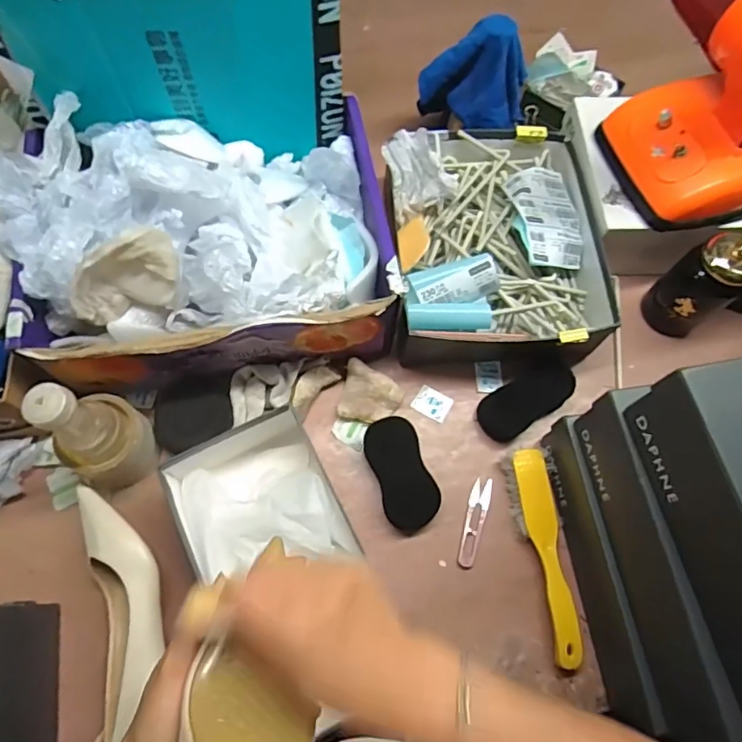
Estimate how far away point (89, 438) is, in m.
0.502
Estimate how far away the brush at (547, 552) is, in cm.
58.5
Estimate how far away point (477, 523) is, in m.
0.611
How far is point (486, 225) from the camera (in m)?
0.635
